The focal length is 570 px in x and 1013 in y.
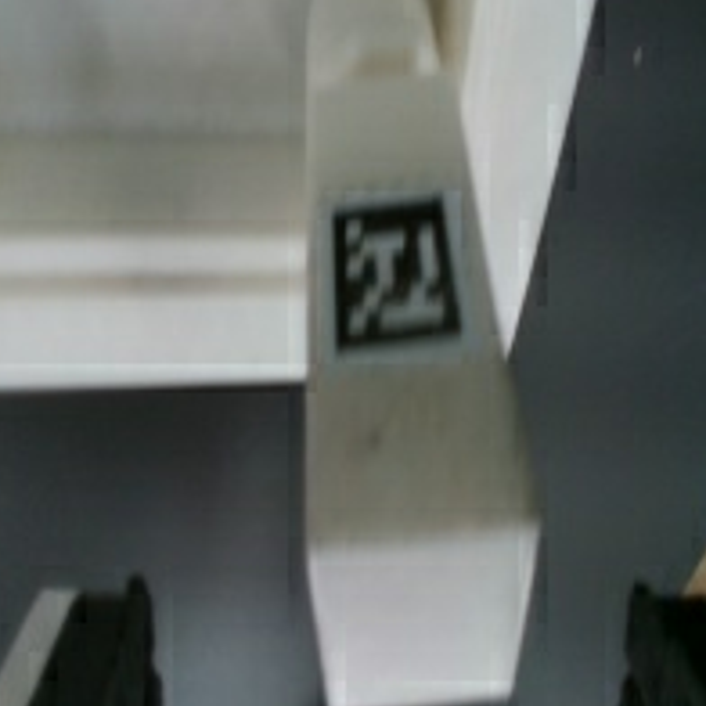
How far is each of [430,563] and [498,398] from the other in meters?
0.018

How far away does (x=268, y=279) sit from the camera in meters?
0.149

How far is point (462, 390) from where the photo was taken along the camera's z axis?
8.8cm

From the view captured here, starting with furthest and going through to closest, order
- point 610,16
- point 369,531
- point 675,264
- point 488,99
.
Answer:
point 675,264 → point 610,16 → point 488,99 → point 369,531

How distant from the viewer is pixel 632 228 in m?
0.195

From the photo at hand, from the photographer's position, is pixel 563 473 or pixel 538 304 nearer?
pixel 538 304

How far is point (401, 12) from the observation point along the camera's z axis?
0.436 feet

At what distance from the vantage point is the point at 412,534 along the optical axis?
0.080 metres

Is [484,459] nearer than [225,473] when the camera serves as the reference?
Yes

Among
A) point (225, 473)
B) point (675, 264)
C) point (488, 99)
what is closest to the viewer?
point (488, 99)

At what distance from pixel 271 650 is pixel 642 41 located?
23.2cm

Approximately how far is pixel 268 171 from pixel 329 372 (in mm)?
77

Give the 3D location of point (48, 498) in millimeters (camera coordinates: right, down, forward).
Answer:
(-122, 33, 229)

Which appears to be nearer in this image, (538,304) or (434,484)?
(434,484)

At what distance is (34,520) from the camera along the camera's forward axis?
9.22 inches

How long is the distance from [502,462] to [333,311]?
0.031 m

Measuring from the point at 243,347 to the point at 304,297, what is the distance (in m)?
0.020

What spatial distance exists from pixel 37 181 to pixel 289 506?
12.8 centimetres

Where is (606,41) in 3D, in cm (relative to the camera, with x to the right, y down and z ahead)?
(7.3, -5.0, 16.2)

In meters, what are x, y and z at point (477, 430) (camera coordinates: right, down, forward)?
(0.019, 0.007, 0.085)

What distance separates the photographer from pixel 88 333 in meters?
0.149

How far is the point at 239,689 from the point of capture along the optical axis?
1.039 feet

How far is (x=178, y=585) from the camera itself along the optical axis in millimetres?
266
